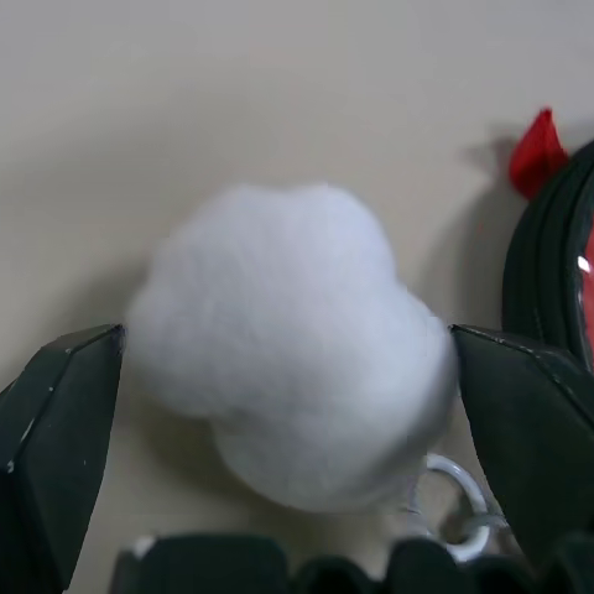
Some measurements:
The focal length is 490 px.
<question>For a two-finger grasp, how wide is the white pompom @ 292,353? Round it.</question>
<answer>Just about 6 cm.</answer>
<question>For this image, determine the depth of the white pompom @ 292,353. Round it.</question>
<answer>Depth: 8 cm.</answer>
